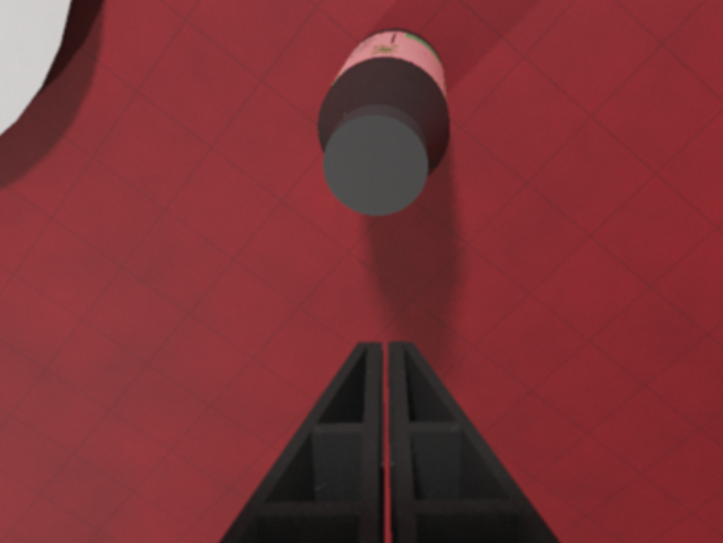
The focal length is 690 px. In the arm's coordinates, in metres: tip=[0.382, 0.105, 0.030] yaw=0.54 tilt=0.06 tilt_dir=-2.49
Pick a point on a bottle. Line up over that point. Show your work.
Bottle: at (381, 128)
Where the gripper would land: (405, 173)
Gap right in the image ≈ -0.007 m
Gap up in the image ≈ 0.012 m
Image right, in the arm's axes = (cos(yaw), sin(yaw)) = (cos(0.54), sin(0.54)) = (0.858, 0.514)
Image up, in the arm's axes = (-sin(yaw), cos(yaw)) = (-0.514, 0.858)
Move = gap right × image right + gap up × image up = -0.007 × (0.858, 0.514) + 0.012 × (-0.514, 0.858) = (-0.012, 0.007) m
Goal = tip + move = (0.382, 0.105) + (-0.012, 0.007) = (0.370, 0.112) m
Length of the move = √((-0.012)² + 0.007²) = 0.014 m
Lined up already (within 0.02 m)? 0.014 < 0.02, so yes
